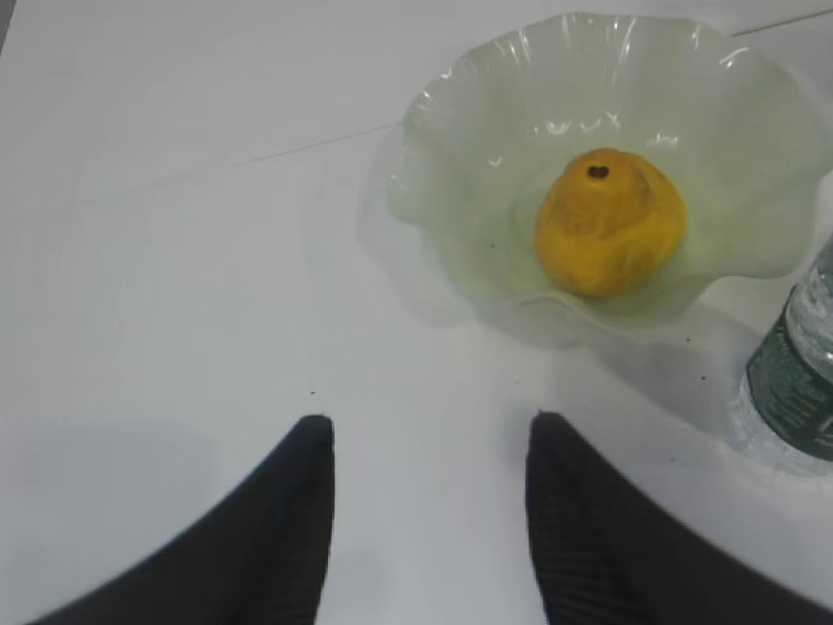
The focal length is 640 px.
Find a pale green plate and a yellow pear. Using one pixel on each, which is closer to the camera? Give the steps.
Pale green plate: pixel (443, 130), depth ≈ 37.8 cm
Yellow pear: pixel (611, 222), depth ≈ 29.4 cm
Depths: 29.4 < 37.8
Closer to the camera: yellow pear
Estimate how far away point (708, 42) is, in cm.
36.6
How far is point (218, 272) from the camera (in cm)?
40.2
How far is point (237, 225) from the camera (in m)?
0.423
